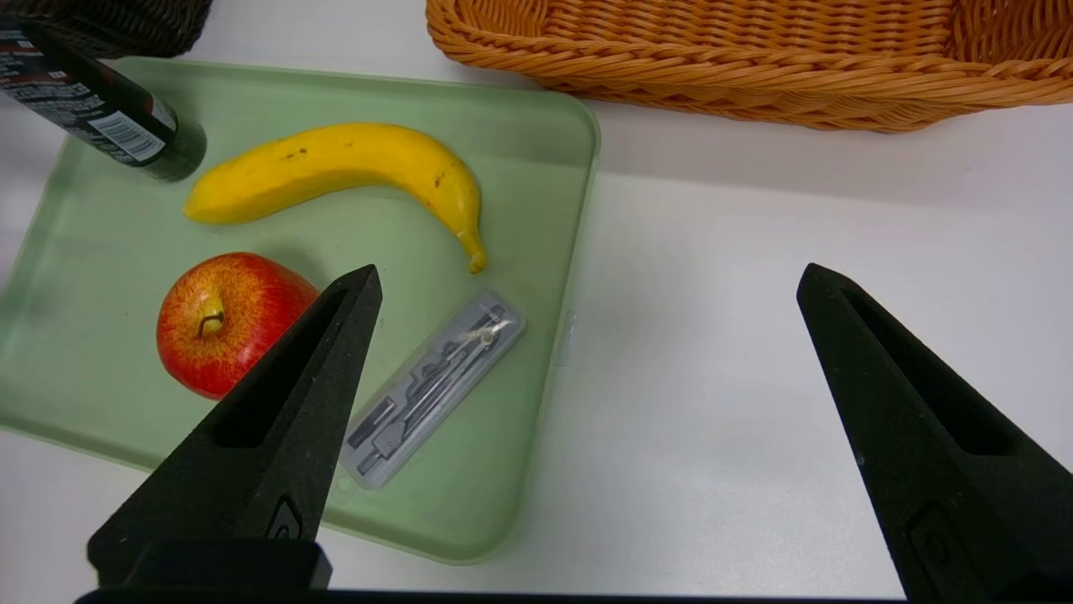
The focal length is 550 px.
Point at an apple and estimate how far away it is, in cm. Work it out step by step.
Pixel: (240, 296)
Endpoints: (168, 373), (273, 261)
Size in the image = sqrt((273 - 168)^2 + (373 - 261)^2) = 154 px
True size ≈ 7.3 cm
Depth = focal length * true size / size in the image = 550 * 7.3 / 154 = 26.1 cm
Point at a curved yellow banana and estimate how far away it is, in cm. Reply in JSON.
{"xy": [344, 156], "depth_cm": 31.4}
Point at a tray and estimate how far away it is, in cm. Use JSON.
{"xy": [90, 397], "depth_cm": 34.9}
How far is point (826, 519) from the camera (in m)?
0.259
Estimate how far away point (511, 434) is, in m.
0.294
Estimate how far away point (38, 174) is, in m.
0.406
